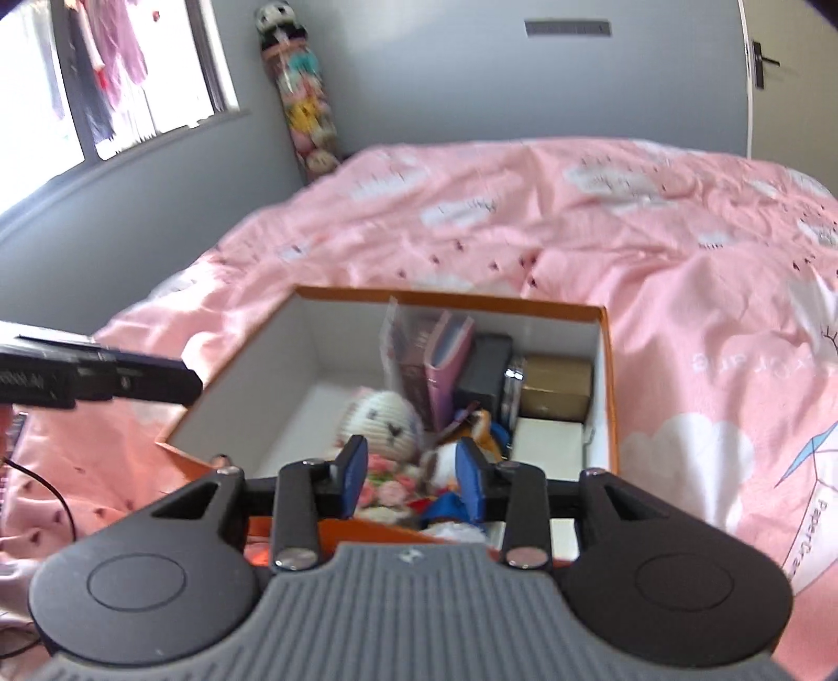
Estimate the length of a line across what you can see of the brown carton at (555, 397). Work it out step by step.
True size ≈ 5.6 cm
Edges: (553, 420), (560, 356)
Apparent size = √((560 − 553)² + (420 − 356)²) = 64 px
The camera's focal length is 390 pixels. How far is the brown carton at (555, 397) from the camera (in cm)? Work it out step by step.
Distance from the camera = focal length × true size ÷ apparent size = 390 × 5.6 ÷ 64 = 34.1 cm
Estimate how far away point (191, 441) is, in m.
0.264
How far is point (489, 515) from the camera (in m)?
0.090
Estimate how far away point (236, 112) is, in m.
1.656
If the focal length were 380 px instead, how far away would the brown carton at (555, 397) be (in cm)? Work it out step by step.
Distance from the camera = focal length × true size ÷ apparent size = 380 × 5.6 ÷ 64 = 33.2 cm
